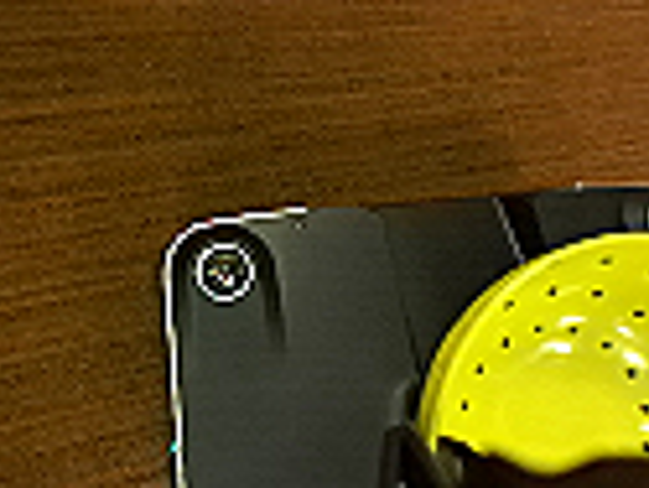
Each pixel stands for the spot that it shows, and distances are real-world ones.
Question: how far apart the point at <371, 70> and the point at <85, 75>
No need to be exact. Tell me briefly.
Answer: Somewhere around 478 millimetres.

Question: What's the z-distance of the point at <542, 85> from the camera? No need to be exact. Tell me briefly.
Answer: About 883 millimetres.

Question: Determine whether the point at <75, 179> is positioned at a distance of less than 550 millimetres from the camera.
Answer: Nope.

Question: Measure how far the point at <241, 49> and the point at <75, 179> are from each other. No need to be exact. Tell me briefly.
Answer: Estimated: 348 millimetres.

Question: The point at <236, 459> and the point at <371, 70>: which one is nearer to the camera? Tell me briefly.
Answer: The nearer one is the point at <236, 459>.

